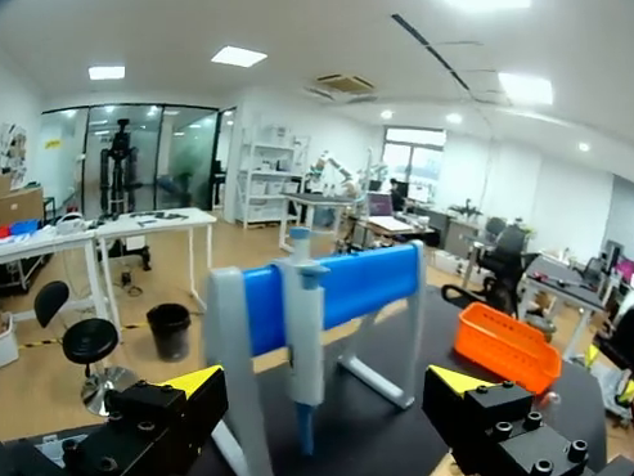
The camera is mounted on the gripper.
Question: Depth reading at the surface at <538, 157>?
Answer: 11.9 ft.

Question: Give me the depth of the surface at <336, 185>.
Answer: 12.9 ft.

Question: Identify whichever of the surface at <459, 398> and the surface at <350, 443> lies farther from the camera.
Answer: The surface at <350, 443>.

